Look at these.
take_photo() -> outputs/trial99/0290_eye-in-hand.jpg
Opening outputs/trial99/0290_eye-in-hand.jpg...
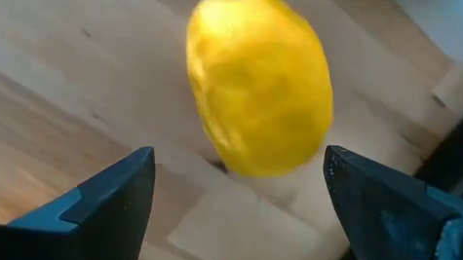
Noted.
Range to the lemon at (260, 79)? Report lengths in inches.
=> 3.6 in
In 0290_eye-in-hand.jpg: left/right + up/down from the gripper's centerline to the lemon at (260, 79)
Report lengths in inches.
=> Right 0.1 in, up 1.2 in
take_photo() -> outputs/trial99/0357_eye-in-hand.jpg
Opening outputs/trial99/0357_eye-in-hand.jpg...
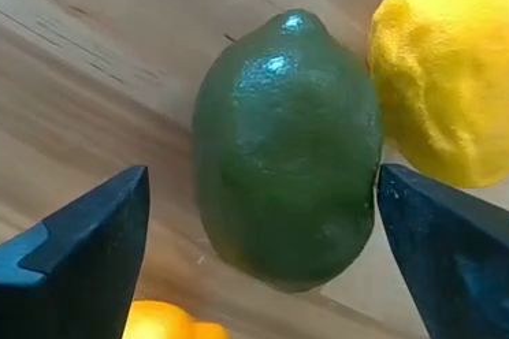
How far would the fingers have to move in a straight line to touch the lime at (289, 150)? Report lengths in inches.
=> 0.4 in
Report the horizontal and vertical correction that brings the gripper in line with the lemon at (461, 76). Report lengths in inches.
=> Right 1.9 in, up 0.9 in
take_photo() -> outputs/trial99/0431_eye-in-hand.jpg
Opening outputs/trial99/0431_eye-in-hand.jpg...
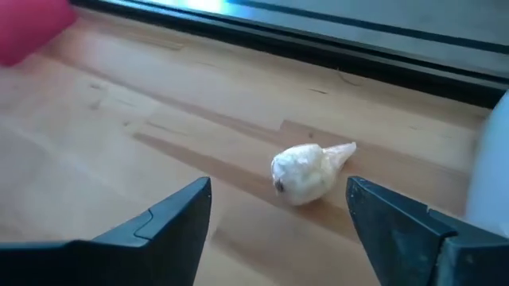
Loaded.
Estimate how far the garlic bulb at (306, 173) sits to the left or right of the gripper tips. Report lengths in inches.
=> Right 0.7 in
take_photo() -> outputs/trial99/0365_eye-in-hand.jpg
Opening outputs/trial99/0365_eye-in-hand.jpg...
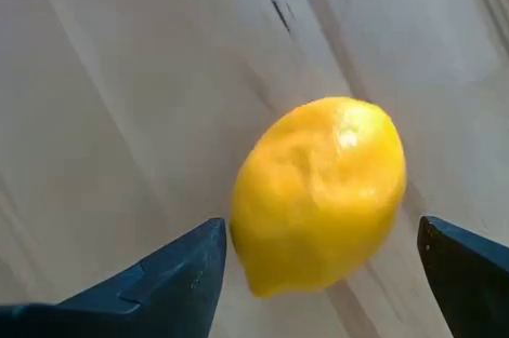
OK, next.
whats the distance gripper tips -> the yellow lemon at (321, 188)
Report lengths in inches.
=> 0.7 in
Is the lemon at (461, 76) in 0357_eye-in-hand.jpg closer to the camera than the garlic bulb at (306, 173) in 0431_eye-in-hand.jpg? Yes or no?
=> Yes
